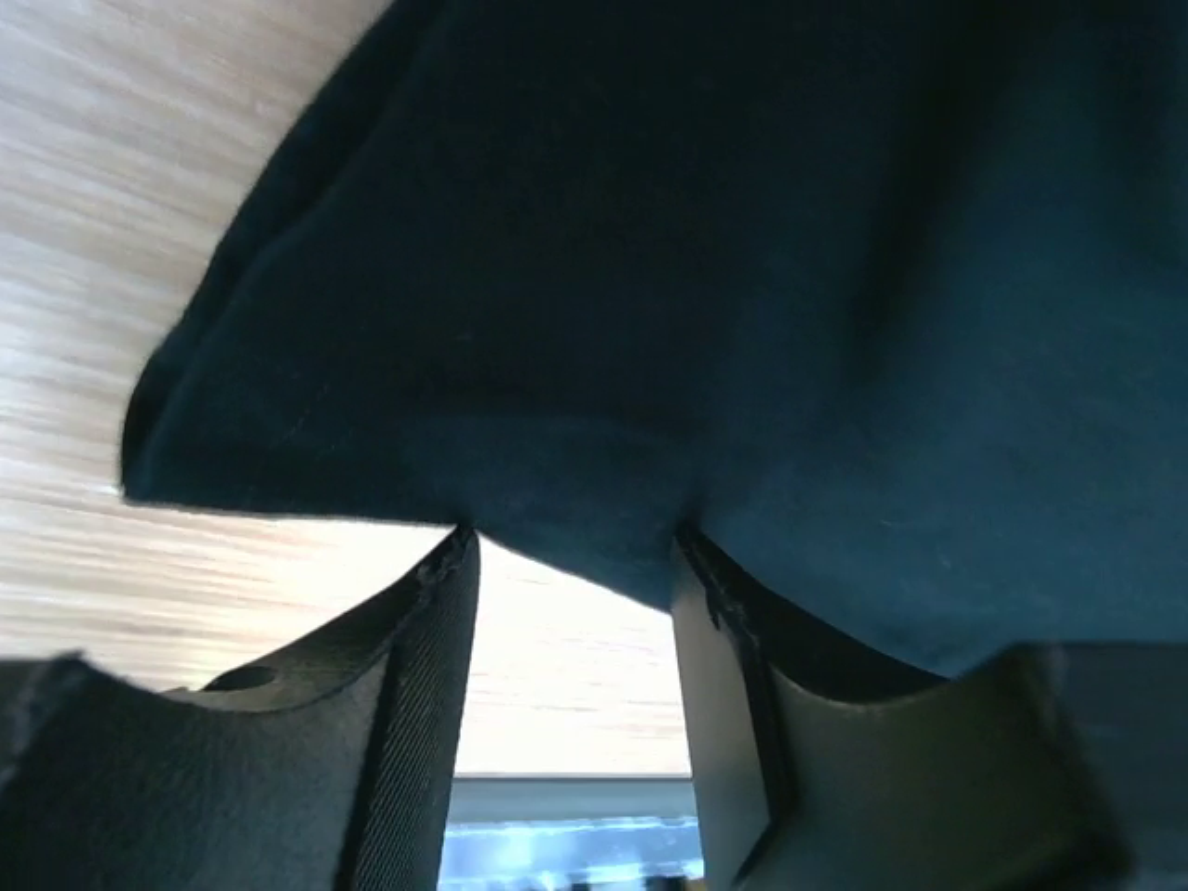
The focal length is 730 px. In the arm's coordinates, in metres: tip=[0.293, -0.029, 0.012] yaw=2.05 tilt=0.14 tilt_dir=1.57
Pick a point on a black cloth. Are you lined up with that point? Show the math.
Black cloth: pixel (813, 279)
Going straight down, the gripper lands at: (577, 524)
Offset right in the image ≈ 0.034 m
Offset up in the image ≈ 0.063 m
Image right, in the arm's axes = (cos(yaw), sin(yaw)) = (cos(2.05), sin(2.05)) = (-0.461, 0.887)
Image up, in the arm's axes = (-sin(yaw), cos(yaw)) = (-0.887, -0.461)
Move = offset right × image right + offset up × image up = 0.034 × (-0.461, 0.887) + 0.063 × (-0.887, -0.461) = (-0.072, 0.001) m
Goal = tip + move = (0.293, -0.029) + (-0.072, 0.001) = (0.221, -0.028) m
Length of the move = √((-0.072)² + 0.001²) = 0.072 m
Lined up (within 0.02 m)? 0.072 ≥ 0.02, so no
